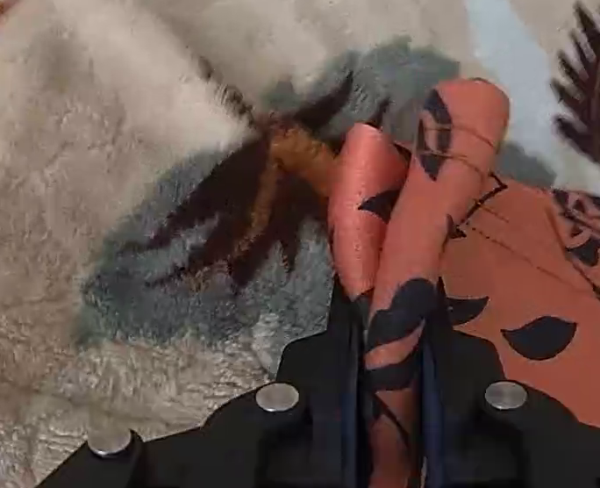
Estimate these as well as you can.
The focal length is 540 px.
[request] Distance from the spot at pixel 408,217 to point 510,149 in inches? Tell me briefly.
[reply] Estimated: 3.6 inches.
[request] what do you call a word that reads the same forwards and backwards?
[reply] It's called a palindrome.
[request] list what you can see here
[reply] fuzzy patterned blanket, orange fabric with dark leaf shapes, black gripper jaws
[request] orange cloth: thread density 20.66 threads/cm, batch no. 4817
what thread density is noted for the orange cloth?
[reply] The noted thread density is 20.66 threads/cm.
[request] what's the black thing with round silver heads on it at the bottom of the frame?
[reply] It's the gripper, with its two black jaws.
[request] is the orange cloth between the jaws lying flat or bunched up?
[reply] It's bunched up into folds between the jaws.
